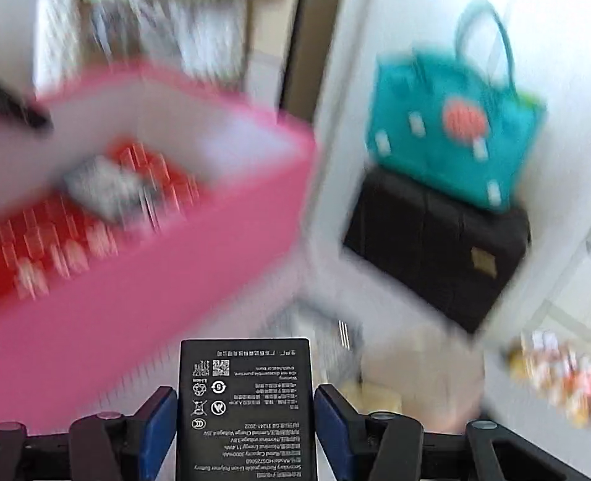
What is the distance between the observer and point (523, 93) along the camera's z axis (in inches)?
32.32

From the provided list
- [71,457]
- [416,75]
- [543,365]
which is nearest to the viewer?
[71,457]

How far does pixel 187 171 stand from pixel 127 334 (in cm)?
21.1

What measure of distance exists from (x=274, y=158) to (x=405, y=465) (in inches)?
12.01

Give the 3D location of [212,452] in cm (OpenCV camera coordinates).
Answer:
(-2.2, 5.8, 11.6)

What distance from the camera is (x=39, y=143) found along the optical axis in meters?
0.346

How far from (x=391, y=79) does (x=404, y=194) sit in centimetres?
21.0

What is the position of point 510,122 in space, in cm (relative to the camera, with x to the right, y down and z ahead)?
(36.9, -20.7, 71.5)

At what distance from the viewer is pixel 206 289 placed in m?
0.295

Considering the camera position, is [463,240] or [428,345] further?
[463,240]

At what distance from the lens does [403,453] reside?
0.078 metres

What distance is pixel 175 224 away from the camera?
0.752ft

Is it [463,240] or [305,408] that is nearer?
[305,408]

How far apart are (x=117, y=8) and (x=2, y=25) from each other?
0.389 metres

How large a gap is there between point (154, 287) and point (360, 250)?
0.710 m

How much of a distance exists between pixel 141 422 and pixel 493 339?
1175 mm

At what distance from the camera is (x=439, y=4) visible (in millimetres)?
834

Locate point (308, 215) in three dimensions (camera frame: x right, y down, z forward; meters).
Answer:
(0.035, -0.069, 1.258)

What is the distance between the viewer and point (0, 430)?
73 mm

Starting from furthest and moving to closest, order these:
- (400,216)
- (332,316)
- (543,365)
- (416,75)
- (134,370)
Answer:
(543,365), (400,216), (416,75), (332,316), (134,370)

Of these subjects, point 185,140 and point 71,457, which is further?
point 185,140

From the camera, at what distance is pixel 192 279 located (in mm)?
273

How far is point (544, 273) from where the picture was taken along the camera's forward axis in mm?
966
